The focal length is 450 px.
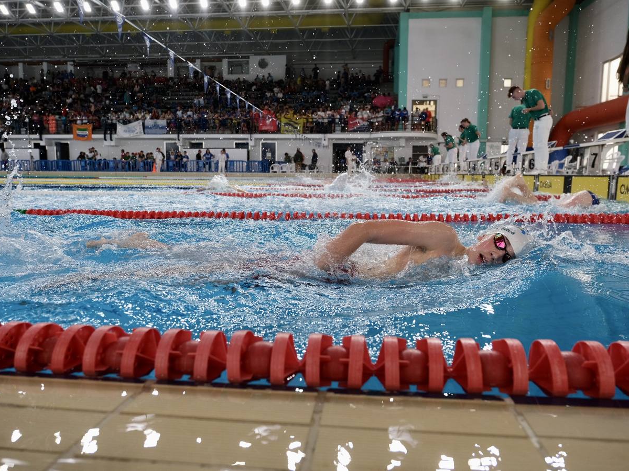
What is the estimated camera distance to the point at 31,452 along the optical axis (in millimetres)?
974

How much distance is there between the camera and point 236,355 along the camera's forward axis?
4.49 feet

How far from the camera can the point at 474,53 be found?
2003cm

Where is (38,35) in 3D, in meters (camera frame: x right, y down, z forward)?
(-15.34, -11.10, 25.54)

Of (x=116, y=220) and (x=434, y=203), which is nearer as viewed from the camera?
(x=116, y=220)

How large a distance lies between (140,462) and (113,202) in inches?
300

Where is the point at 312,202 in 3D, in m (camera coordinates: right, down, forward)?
(-0.03, -0.56, 7.72)

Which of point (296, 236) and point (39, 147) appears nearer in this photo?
point (296, 236)

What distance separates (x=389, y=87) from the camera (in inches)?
1007

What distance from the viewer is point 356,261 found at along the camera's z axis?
299cm

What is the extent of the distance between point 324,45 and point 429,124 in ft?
32.0

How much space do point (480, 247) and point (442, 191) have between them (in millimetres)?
6897

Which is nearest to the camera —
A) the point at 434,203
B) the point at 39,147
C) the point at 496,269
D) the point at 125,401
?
the point at 125,401

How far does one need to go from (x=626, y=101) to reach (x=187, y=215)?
13.4 m

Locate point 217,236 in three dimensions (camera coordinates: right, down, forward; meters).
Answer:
(-0.98, 0.01, 4.65)

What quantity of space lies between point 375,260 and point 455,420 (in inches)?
85.6

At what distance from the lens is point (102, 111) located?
25.0 metres

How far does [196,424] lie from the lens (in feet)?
3.60

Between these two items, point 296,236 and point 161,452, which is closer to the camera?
point 161,452

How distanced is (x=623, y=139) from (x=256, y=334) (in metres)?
6.89

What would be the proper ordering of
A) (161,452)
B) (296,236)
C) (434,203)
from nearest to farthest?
(161,452) → (296,236) → (434,203)

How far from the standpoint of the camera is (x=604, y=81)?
15.9 meters

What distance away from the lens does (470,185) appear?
11.0m
